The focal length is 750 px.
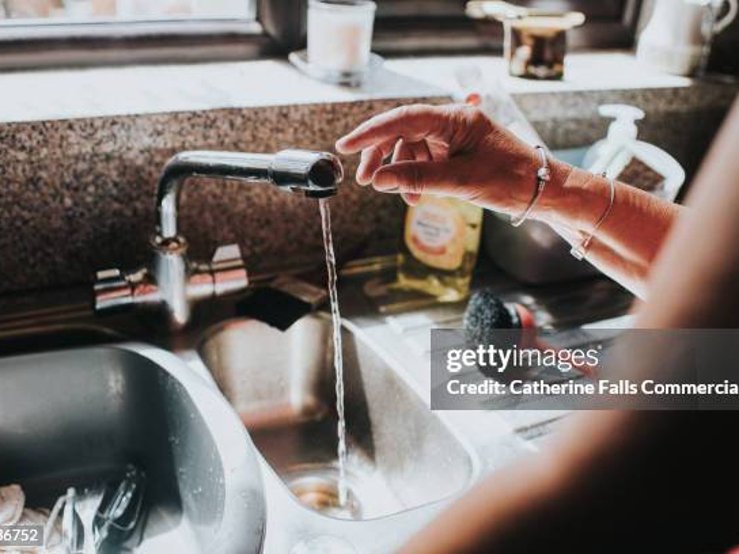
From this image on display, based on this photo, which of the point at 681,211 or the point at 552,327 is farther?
the point at 552,327

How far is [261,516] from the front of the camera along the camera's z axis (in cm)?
69

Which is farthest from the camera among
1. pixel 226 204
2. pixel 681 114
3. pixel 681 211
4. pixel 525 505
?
pixel 681 114

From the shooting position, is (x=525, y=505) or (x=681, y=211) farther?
(x=681, y=211)

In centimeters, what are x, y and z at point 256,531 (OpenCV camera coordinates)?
(-10, 23, 67)

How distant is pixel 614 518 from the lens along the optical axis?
0.36 metres

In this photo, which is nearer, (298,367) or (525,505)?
(525,505)

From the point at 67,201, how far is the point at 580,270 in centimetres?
74

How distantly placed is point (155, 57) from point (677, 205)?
2.51ft

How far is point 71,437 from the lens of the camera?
90cm

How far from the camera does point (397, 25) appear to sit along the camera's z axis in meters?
1.30

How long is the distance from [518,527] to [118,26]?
979 millimetres

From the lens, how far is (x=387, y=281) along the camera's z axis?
44.4 inches

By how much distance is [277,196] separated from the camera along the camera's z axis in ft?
3.51

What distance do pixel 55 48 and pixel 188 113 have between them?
28cm

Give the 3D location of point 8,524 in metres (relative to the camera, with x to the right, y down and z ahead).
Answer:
(-0.38, 0.26, 0.78)

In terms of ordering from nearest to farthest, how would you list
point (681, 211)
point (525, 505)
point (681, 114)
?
point (525, 505) < point (681, 211) < point (681, 114)

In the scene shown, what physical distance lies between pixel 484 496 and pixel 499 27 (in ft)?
3.77

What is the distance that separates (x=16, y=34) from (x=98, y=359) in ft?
1.59

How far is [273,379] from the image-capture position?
3.45 feet

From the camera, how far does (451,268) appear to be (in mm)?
1101

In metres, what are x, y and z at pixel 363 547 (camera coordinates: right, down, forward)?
(-0.01, 0.24, 0.67)

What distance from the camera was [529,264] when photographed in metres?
1.12
